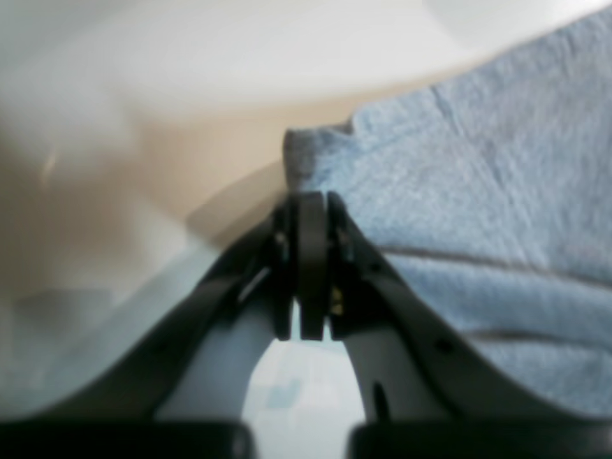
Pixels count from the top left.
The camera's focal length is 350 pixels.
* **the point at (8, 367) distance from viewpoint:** 19.3 cm
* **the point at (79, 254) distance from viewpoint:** 20.2 cm
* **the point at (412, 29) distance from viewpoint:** 23.0 cm
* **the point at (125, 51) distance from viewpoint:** 21.4 cm
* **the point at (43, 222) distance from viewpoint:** 20.2 cm
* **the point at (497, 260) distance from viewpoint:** 19.5 cm
